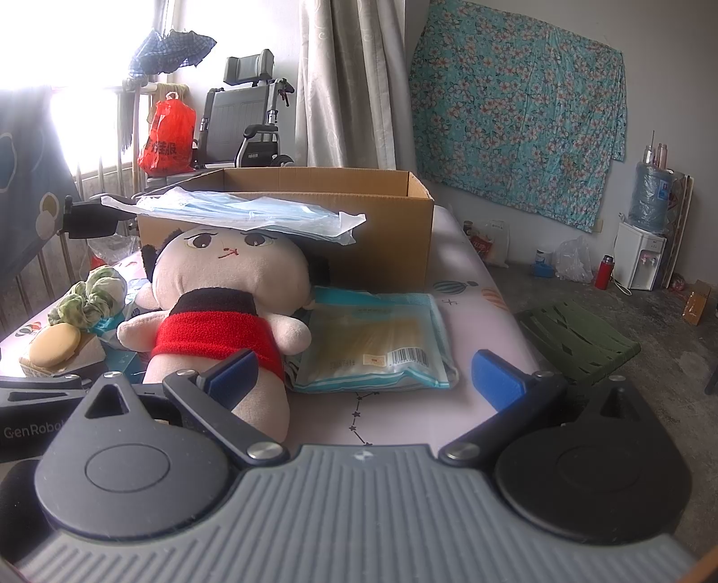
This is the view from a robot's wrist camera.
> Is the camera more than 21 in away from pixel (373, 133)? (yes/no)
Yes
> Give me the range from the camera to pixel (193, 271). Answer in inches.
About 9.8 in
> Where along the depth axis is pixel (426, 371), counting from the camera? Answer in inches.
About 10.2 in
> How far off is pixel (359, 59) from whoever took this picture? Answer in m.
About 1.049 m
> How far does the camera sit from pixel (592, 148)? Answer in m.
About 1.500 m
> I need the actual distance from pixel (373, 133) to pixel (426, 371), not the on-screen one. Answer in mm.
About 1095 mm
